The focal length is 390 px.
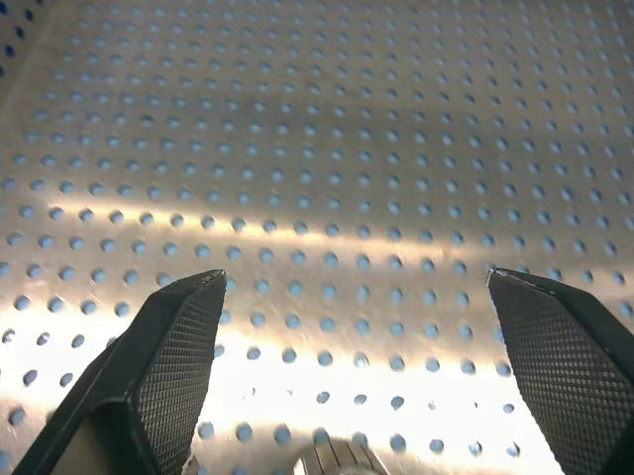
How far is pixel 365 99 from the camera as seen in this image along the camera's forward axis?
0.880 feet

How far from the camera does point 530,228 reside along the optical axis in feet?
0.779

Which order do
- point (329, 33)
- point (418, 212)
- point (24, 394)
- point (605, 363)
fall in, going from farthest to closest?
point (329, 33), point (418, 212), point (24, 394), point (605, 363)

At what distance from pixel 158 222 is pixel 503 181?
0.214 m

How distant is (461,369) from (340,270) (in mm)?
81

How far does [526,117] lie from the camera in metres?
0.272

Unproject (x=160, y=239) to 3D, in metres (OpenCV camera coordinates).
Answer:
(-0.085, 0.001, 0.219)

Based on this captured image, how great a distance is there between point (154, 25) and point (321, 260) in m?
0.221

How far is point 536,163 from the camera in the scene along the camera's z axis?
0.257 meters

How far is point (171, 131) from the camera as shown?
25.0 centimetres

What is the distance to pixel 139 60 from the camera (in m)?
0.273

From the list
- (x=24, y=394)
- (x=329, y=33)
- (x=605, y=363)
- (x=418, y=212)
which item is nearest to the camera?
(x=605, y=363)

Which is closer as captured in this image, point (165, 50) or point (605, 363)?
point (605, 363)

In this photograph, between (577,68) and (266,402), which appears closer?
(266,402)

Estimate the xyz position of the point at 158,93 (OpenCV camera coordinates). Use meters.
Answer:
(-0.103, -0.097, 0.262)

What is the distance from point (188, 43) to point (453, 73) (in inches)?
7.64

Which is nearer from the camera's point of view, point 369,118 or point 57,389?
point 57,389

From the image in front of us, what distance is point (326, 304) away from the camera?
0.210 m

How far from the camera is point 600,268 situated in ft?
0.755

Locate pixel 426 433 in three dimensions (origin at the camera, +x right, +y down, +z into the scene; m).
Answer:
(0.055, 0.095, 0.188)

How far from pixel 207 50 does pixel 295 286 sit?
18.7 centimetres

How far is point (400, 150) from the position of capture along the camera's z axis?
0.254 m

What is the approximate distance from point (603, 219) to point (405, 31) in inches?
7.60
